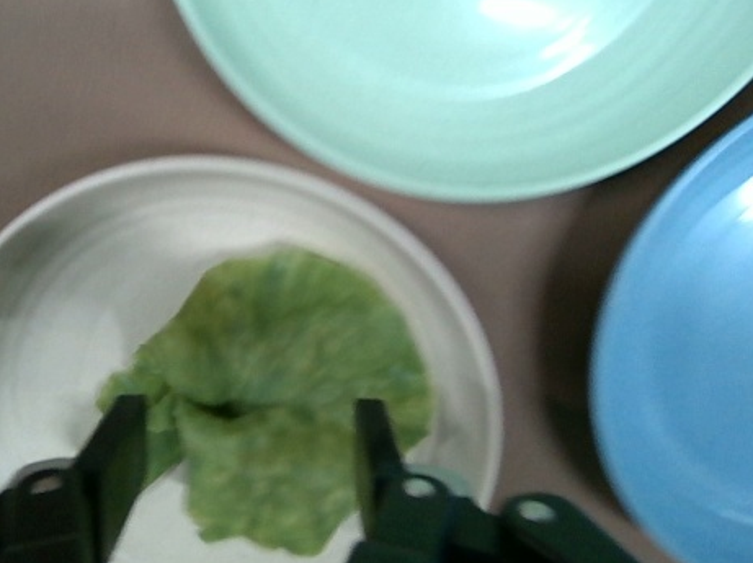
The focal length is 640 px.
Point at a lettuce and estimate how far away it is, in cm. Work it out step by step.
Location: (275, 390)
Endpoints: (185, 497), (378, 287)
Span in pixels = √((378 − 185)² + (497 − 287)²) = 285 px
Real span ≈ 10.5 cm
Depth = focal length × real span ÷ span in pixels = 640 × 10.5 ÷ 285 = 23.6 cm
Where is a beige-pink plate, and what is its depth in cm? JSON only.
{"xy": [41, 284], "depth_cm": 22.0}
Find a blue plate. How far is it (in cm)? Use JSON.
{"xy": [726, 351], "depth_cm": 21.8}
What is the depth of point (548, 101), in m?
0.198
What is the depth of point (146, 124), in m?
0.218
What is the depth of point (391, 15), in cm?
19.6
